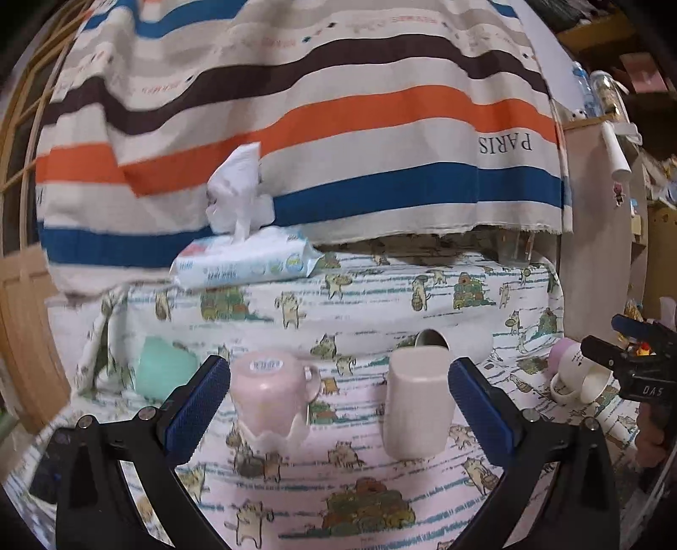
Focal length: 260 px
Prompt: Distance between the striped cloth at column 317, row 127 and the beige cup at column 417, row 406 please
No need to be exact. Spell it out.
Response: four hundred two millimetres

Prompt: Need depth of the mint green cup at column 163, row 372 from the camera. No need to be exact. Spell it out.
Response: two hundred seventy-seven millimetres

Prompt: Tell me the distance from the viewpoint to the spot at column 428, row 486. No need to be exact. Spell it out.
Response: one hundred seventy-four millimetres

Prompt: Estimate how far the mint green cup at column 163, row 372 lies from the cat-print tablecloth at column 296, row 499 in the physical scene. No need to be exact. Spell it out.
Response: two hundred thirty-six millimetres

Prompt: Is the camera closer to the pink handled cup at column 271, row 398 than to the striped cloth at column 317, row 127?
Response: yes

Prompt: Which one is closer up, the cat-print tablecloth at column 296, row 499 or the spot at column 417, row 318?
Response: the cat-print tablecloth at column 296, row 499

